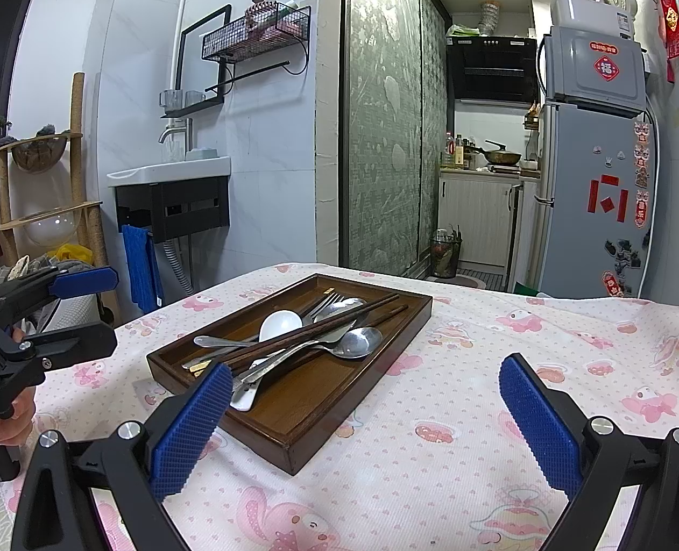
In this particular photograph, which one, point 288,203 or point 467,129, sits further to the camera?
point 467,129

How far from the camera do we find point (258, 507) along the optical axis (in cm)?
16.1

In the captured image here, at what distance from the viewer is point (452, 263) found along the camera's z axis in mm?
2165

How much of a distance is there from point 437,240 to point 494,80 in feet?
4.779

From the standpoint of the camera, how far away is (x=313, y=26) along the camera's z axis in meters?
0.791

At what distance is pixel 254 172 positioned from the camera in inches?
41.99

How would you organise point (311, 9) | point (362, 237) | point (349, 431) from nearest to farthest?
point (349, 431), point (311, 9), point (362, 237)

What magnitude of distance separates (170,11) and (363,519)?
5.924ft

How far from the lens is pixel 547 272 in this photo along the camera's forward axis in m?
0.881

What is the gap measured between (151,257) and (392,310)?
3.126 feet

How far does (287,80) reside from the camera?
891 millimetres

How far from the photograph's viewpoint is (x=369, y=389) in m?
0.271

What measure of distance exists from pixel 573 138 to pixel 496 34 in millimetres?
2053

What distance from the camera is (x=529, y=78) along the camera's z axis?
1.910 metres

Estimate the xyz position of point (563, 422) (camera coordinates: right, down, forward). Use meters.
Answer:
(0.056, 0.039, 0.064)

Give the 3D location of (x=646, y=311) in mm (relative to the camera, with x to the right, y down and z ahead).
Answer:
(418, 56, 304)

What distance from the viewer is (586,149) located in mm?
710

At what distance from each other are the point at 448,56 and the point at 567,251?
83.97 inches

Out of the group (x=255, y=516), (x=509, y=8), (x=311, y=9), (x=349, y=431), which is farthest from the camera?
(x=509, y=8)

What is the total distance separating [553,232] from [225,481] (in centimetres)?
101.3

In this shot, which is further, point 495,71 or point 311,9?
point 495,71

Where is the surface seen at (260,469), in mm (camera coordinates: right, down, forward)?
(-56, 131, 191)
